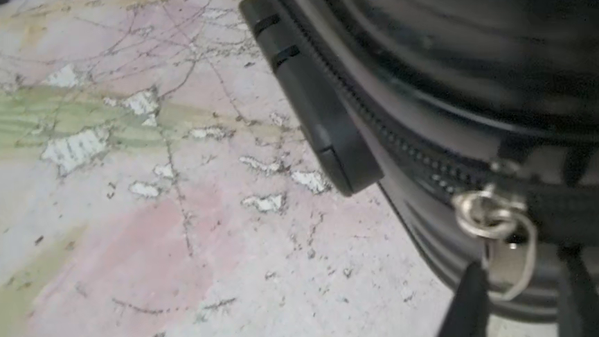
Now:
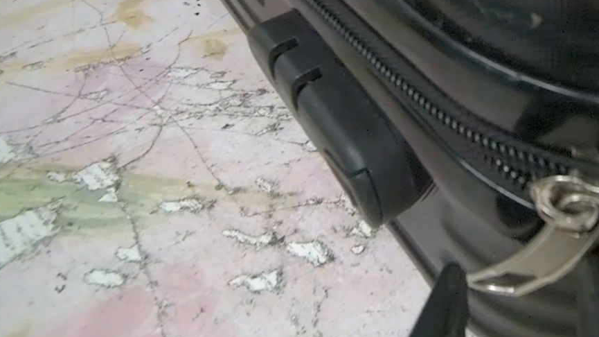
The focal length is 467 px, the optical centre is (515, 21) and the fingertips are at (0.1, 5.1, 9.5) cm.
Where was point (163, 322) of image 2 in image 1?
[187, 229]
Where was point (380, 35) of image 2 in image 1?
[318, 33]
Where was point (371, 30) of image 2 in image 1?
[312, 26]
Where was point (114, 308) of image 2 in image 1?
[151, 215]
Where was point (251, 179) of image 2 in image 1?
[266, 113]
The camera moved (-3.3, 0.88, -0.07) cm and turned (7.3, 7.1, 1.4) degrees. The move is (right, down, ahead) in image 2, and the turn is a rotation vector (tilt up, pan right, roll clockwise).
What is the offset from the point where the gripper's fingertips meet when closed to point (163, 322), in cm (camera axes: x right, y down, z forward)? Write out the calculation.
Same point in image 1: (187, 229)
Lens distortion: small
Corrected for the turn = (187, 229) rotated by (-7.3, -7.1, -1.4) degrees = (68, 344)
Parallax in x = 68 − 163 = -95 px
Pixels from centre = 68 − 515 = -447 px
Depth = (focal length × move right − pixels from centre × move ahead) / parallax = (467 × (-3.3) − (-447) × (-0.07)) / (-95) = (-1541.1 − 31.29) / (-95) = -1572.39 / (-95) = 16.6 cm
Right of the camera ≈ -12.6 cm
Down from the camera ≈ 10.1 cm
From the fingertips = (right, down, depth) − fingertips = (-12.6, 10.1, 16.6) − (0.1, 5.1, 9.5) = (-12.7, 5.0, 7.1) cm
Would closing now pinch that exact spot? no
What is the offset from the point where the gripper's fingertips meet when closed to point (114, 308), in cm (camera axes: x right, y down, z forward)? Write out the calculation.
Same point in image 1: (151, 215)
Lens distortion: small
Corrected for the turn = (151, 215) rotated by (-7.3, -7.1, -1.4) degrees = (22, 330)
Parallax in x = 22 − 114 = -92 px
Pixels from centre = 22 − 515 = -493 px
Depth = (focal length × move right − pixels from centre × move ahead) / parallax = (467 × (-3.3) − (-493) × (-0.07)) / (-92) = (-1541.1 − 34.51) / (-92) = -1575.61 / (-92) = 17.1 cm
Right of the camera ≈ -14.7 cm
Down from the camera ≈ 9.9 cm
From the fingertips = (right, down, depth) − fingertips = (-14.7, 9.9, 17.1) − (0.1, 5.1, 9.5) = (-14.8, 4.8, 7.6) cm
Would closing now pinch that exact spot? no
